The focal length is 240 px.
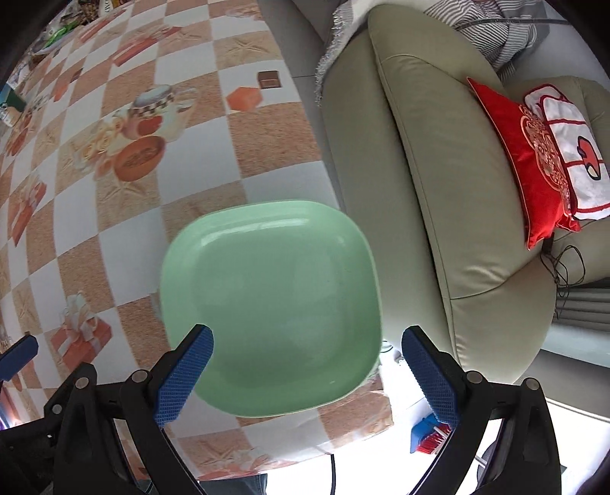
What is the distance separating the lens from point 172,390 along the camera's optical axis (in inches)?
2.37

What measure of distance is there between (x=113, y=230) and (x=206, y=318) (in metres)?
0.126

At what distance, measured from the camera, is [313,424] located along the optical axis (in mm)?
204

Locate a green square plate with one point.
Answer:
[270, 304]

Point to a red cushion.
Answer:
(534,163)

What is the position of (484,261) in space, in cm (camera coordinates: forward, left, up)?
(23.7, -22.9, -0.6)

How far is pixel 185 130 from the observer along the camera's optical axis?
18.3cm

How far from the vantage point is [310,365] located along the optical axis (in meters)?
0.198

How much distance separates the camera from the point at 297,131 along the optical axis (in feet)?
0.663

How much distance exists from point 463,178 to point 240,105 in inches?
10.73

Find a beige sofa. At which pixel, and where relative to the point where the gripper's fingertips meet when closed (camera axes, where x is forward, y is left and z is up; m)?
(458, 183), offset (0.115, -0.194, 0.130)

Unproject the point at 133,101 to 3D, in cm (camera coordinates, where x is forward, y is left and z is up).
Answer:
(16.8, 19.4, 17.7)

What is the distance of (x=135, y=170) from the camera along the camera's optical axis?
174 millimetres

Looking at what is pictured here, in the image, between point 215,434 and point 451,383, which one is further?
point 215,434

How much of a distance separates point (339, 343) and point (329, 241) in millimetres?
92

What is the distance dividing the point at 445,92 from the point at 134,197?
1.283 feet

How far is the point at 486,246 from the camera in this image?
0.232 m

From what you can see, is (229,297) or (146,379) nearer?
(146,379)

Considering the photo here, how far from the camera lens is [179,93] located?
0.180 m
